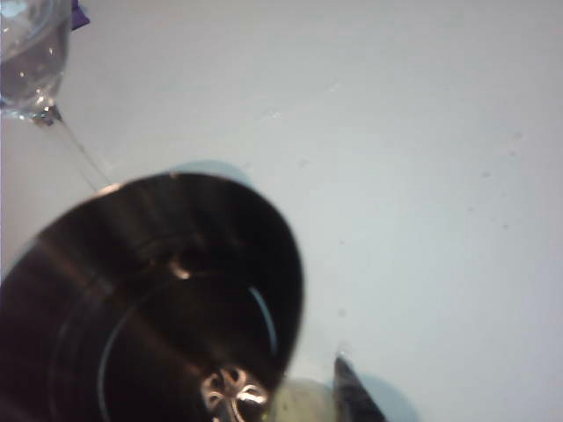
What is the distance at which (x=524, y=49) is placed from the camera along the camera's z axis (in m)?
0.263

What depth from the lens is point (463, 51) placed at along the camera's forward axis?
0.275 m

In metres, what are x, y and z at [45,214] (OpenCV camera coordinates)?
(-0.149, 0.003, 0.249)

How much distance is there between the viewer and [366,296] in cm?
17.6

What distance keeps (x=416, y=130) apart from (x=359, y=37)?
0.386 feet

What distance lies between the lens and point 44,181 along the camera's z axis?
10.67 inches

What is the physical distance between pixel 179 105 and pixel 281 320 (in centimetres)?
19.2

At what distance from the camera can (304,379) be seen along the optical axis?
0.520 feet

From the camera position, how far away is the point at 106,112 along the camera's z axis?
312 millimetres

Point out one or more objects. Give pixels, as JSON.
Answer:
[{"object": "jigger", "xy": [150, 308]}]

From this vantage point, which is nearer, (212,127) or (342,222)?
(342,222)

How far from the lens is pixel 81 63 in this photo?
0.373 m

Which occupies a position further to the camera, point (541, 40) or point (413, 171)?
point (541, 40)

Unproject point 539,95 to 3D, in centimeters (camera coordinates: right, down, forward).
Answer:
(14.8, -6.7, 23.4)

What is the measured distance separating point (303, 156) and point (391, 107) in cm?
6.6

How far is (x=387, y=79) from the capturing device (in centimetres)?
27.1

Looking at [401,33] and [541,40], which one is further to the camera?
[401,33]

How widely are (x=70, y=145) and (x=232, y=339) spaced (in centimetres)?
20.6
